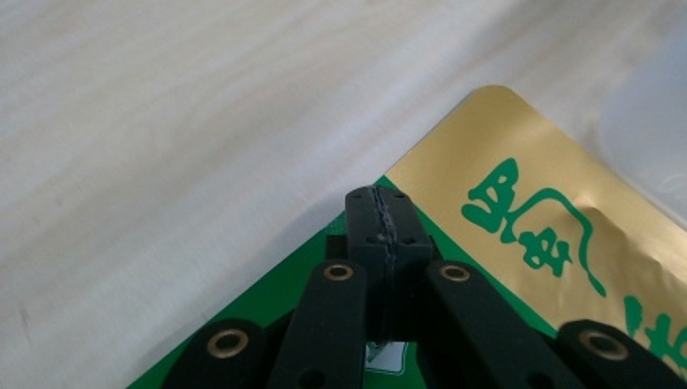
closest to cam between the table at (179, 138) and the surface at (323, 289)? The surface at (323, 289).
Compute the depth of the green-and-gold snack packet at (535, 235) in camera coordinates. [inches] It's 4.6 inches away.
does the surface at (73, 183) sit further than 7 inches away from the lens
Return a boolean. False
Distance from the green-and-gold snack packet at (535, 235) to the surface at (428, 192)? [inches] Around 1.5 inches.
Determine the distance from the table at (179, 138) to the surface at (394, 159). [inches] Just about 3.0 inches.
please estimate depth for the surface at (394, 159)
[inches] Roughly 4.9 inches.
